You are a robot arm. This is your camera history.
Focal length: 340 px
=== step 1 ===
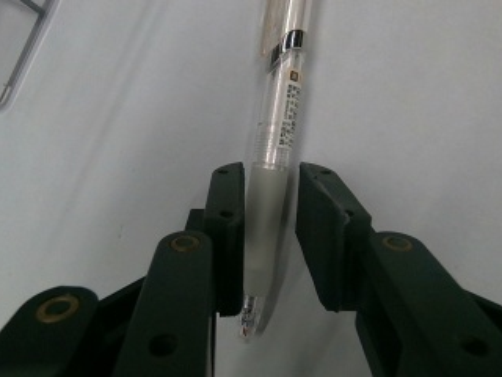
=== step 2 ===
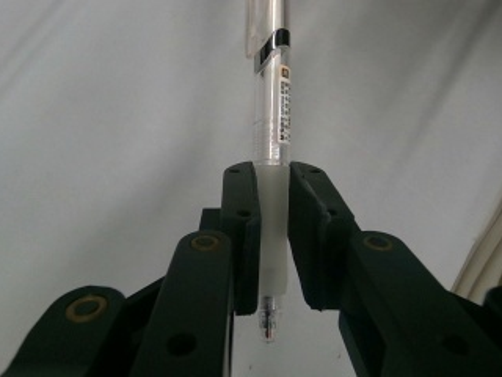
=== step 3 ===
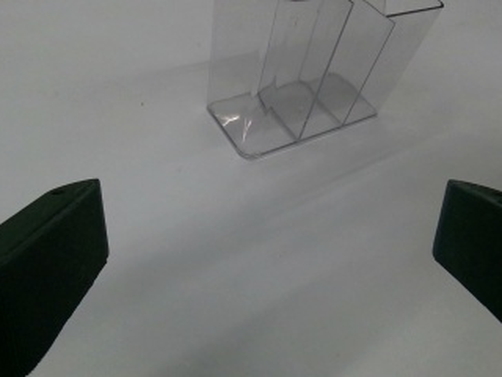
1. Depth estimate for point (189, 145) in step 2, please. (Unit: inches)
5.6 inches.
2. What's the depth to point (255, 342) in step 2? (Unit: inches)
5.8 inches.
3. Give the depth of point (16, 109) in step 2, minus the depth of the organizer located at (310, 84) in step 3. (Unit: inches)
-2.8 inches.
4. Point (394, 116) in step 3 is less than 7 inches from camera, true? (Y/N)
N.
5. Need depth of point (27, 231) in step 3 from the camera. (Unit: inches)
2.5 inches.
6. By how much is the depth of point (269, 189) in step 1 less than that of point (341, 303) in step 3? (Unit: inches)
3.0 inches.
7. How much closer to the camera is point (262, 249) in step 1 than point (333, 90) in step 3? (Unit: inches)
4.5 inches.
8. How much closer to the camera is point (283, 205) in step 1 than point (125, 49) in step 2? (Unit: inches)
1.4 inches.
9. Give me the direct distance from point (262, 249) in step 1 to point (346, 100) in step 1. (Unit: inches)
2.2 inches.
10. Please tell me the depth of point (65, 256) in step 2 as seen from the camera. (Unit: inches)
5.1 inches.
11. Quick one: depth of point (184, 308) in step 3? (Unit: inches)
6.2 inches.
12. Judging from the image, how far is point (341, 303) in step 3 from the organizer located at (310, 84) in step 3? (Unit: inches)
4.8 inches.
